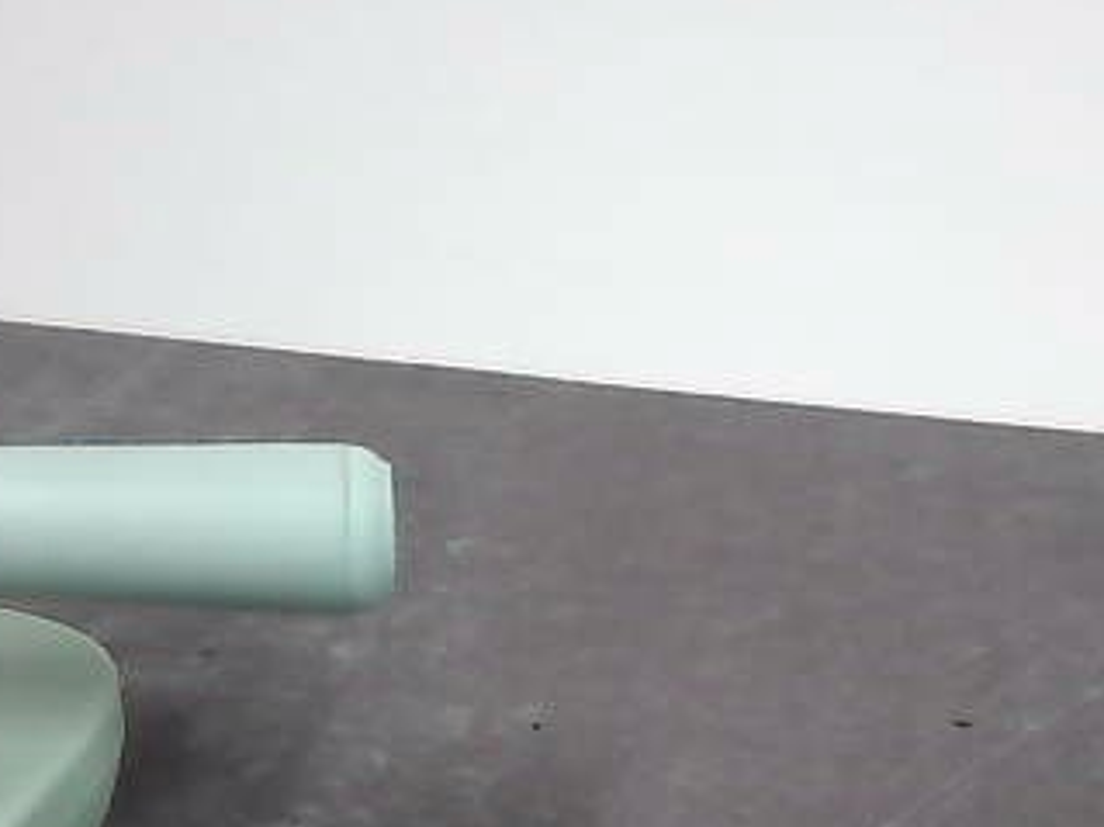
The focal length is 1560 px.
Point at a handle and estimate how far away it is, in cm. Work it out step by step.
Pixel: (112, 524)
Endpoints: (148, 448), (148, 600)
Size in the image = 600 - 448 = 152 px
True size ≈ 2.7 cm
Distance = focal length * true size / size in the image = 1560 * 2.7 / 152 = 27.7 cm
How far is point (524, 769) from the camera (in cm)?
42.2
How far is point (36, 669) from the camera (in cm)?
33.3
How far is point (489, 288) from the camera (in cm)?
70.7
